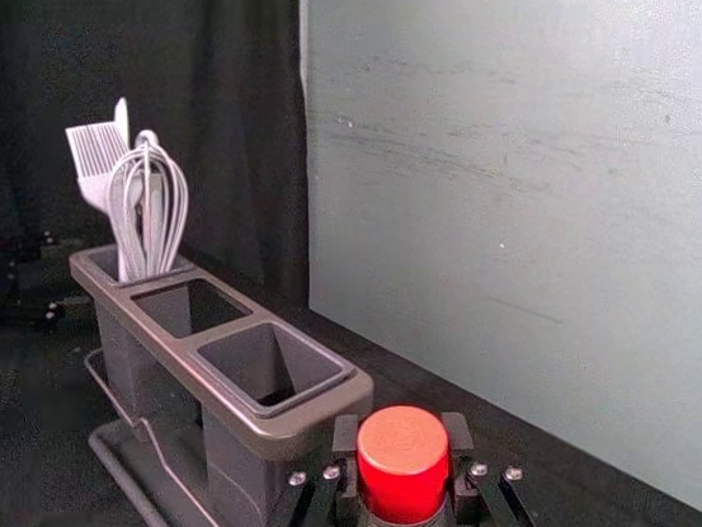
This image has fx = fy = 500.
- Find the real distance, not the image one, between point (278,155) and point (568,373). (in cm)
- roughly 62.9 cm
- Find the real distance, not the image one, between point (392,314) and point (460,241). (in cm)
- roughly 21.8 cm
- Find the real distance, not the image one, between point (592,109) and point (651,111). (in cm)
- roughly 6.8 cm
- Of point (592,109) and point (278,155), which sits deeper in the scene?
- point (278,155)
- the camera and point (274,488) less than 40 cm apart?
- yep
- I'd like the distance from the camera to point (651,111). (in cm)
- roughly 56.6 cm
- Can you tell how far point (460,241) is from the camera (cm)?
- roughly 80.1 cm
